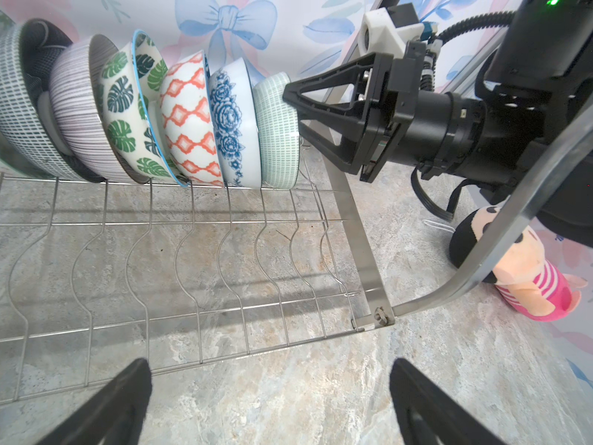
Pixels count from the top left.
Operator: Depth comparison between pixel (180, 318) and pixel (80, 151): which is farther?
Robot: Pixel (180, 318).
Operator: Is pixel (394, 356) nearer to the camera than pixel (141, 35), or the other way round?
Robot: Pixel (141, 35) sits closer.
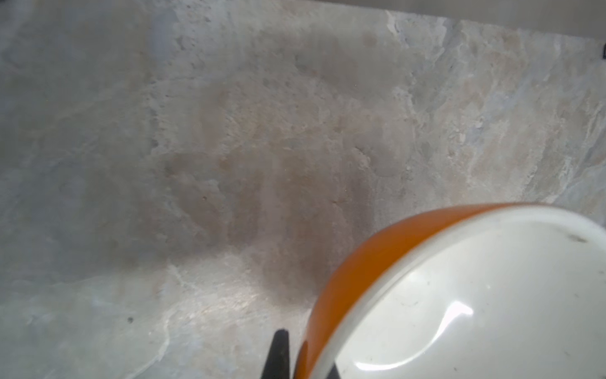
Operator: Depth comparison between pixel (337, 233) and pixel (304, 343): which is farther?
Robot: Pixel (337, 233).
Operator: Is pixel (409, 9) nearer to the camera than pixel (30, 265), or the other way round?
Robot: Pixel (30, 265) sits closer.
